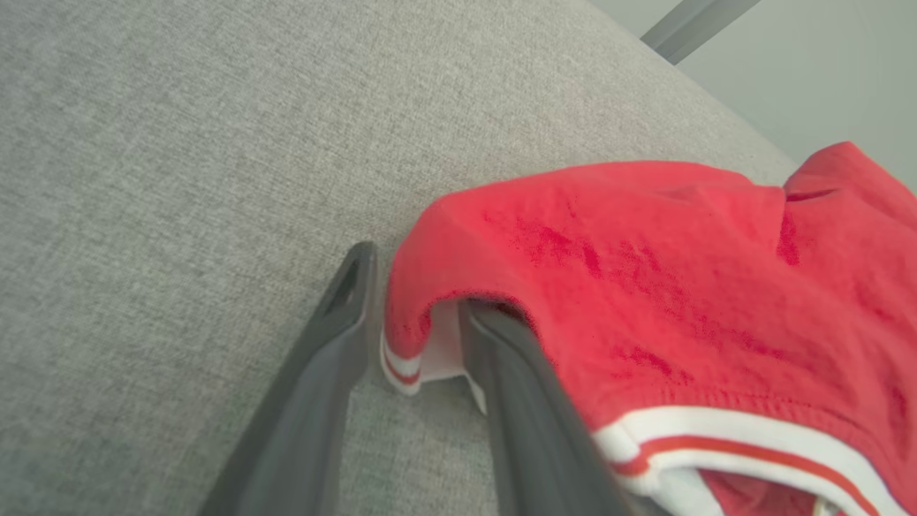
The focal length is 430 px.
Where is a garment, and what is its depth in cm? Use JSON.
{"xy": [731, 301], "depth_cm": 11.6}
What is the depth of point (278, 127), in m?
0.13
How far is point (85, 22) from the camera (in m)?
0.12
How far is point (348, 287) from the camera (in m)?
0.09
